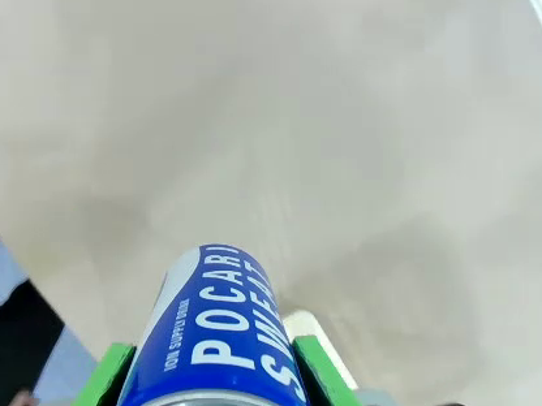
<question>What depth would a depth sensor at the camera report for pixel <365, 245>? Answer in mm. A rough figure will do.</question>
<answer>456</answer>
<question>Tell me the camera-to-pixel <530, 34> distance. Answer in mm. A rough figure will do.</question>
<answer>398</answer>
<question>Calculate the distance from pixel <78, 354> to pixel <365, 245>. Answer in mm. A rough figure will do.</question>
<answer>1349</answer>
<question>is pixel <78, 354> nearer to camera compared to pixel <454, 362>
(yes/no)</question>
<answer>no</answer>
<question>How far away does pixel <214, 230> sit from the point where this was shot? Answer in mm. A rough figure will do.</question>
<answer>448</answer>
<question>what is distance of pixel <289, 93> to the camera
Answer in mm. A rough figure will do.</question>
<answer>413</answer>
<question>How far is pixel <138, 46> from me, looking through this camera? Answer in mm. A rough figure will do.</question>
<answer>397</answer>
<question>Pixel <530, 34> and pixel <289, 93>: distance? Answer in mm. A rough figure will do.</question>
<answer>252</answer>
